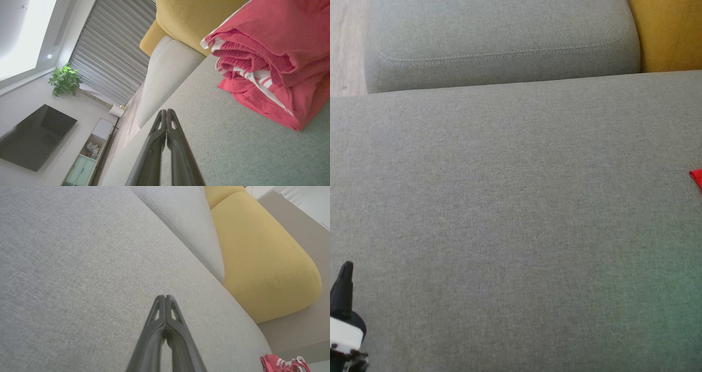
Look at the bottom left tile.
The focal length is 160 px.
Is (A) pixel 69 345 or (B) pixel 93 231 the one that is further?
(B) pixel 93 231

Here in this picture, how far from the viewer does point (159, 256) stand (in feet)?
0.95

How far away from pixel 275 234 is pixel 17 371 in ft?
3.33

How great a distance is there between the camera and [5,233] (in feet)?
0.43

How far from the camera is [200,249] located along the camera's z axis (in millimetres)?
651

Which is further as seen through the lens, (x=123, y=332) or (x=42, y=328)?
(x=123, y=332)

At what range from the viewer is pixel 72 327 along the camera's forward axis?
0.14 meters

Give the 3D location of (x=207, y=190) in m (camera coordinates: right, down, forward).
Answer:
(0.511, -1.074, 1.916)

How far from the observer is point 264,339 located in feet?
2.19

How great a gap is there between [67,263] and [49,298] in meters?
0.04

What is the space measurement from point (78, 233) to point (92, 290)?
76 millimetres

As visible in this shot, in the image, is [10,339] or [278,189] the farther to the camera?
[278,189]

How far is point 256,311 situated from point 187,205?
60.5 cm

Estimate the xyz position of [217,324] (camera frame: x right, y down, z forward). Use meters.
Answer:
(0.114, 0.097, 0.332)

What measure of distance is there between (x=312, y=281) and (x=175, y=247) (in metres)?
0.65

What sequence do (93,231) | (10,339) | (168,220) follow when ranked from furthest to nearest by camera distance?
(168,220), (93,231), (10,339)

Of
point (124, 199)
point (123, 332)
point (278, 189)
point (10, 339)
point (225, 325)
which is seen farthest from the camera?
point (278, 189)

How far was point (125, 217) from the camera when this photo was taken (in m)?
0.28

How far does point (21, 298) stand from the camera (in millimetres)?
121

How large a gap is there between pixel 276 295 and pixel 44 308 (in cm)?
81.9

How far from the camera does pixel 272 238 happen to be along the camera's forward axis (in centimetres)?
78.8

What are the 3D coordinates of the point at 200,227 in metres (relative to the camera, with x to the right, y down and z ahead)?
(0.157, -0.229, 0.706)

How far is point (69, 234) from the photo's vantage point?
0.580 ft
